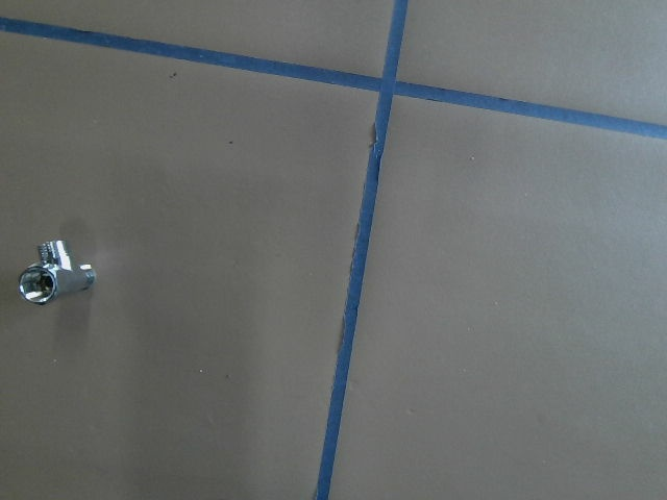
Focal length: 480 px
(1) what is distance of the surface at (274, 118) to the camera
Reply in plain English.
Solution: Roughly 36.2 centimeters from the viewpoint.
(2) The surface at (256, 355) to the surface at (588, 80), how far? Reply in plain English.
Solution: Somewhere around 32.9 centimeters.
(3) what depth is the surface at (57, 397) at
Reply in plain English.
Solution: 36.5 centimeters, roughly.
